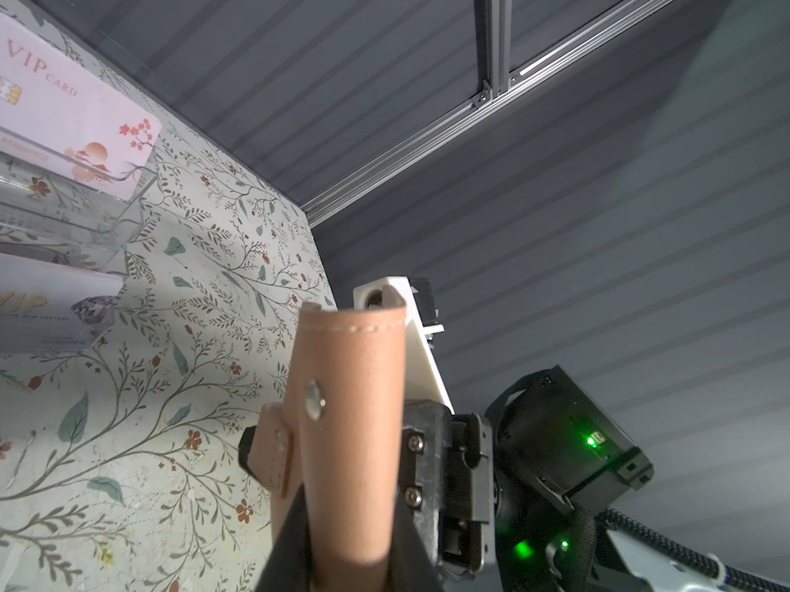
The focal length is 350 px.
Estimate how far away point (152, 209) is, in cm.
35.7
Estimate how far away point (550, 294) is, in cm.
61.4
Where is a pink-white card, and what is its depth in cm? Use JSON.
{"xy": [39, 109], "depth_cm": 18.2}
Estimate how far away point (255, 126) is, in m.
0.582
